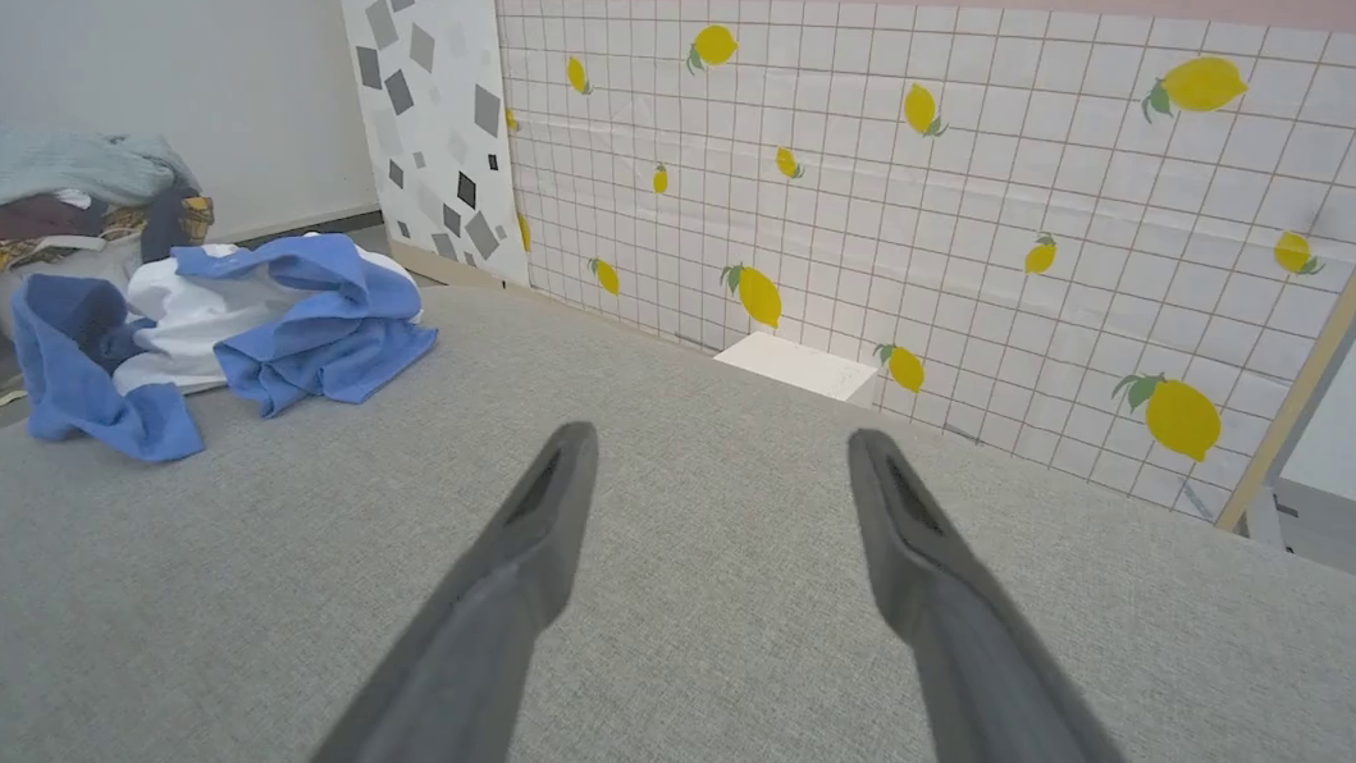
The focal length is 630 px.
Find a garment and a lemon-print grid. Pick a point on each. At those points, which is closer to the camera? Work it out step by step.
Garment: pixel (18, 161), depth ≈ 100.7 cm
Lemon-print grid: pixel (889, 242), depth ≈ 85.3 cm
Comparison: 85.3 < 100.7
Closer to the camera: lemon-print grid
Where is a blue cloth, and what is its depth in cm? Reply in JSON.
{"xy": [69, 411], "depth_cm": 33.5}
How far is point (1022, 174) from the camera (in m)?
0.728
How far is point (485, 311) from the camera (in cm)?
56.3
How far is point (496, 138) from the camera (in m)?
1.217
